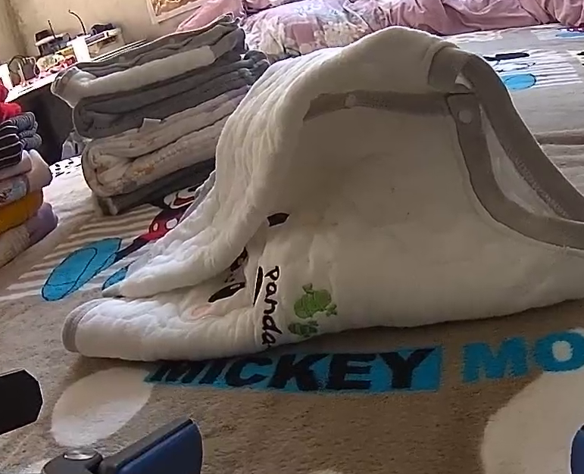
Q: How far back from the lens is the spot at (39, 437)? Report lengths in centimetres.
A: I'd estimate 29.9 centimetres.
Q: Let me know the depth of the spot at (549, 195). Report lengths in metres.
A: The camera is 0.274 metres from the spot at (549, 195).
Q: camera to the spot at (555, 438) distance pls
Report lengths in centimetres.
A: Depth: 20.0 centimetres.
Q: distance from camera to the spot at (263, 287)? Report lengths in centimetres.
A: Close to 31.4 centimetres.
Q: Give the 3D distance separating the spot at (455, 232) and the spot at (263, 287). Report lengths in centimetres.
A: approx 10.9 centimetres
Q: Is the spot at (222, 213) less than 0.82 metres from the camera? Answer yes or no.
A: Yes.
